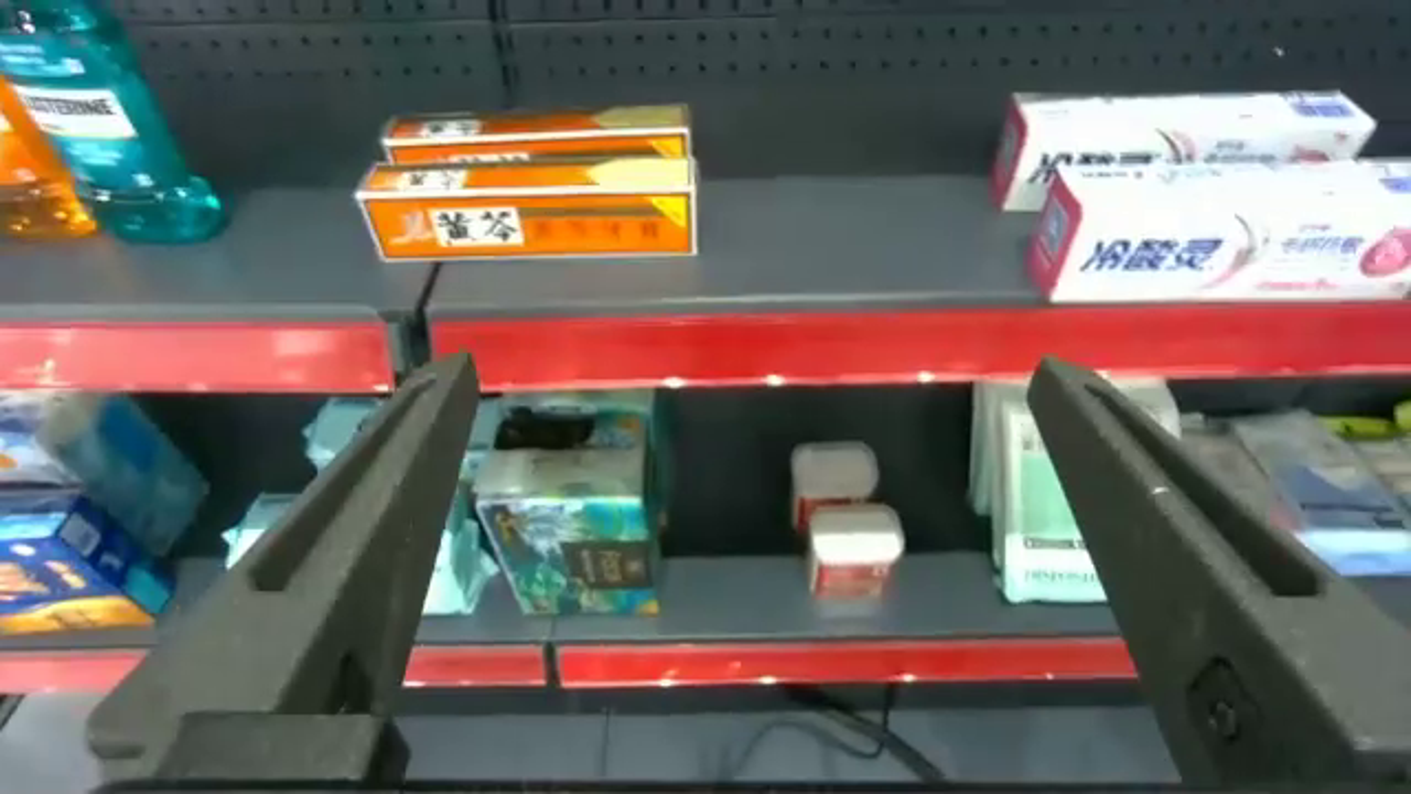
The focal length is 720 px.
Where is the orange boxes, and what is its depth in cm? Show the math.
Location: (530, 188)
Edges: (365, 212), (695, 205)
Apparent size = √((695 - 365)² + (212 - 205)²) = 330 px
Real size ≈ 18.4 cm
Depth = focal length · real size / apparent size = 720 · 18.4 / 330 = 40.1 cm
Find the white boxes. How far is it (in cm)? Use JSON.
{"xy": [1213, 199], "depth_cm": 34.5}
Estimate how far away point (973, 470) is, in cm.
76.2
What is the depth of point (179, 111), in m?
0.583
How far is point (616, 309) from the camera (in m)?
0.388
